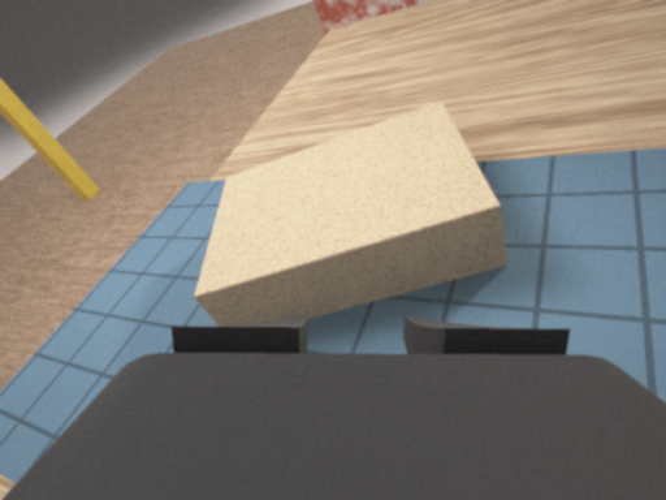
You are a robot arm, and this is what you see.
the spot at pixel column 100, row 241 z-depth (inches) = 91.1
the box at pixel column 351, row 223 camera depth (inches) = 10.3
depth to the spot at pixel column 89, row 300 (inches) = 15.8
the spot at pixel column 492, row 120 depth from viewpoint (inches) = 14.7
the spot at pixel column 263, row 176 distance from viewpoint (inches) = 13.6
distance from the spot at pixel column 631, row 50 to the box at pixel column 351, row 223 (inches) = 12.6
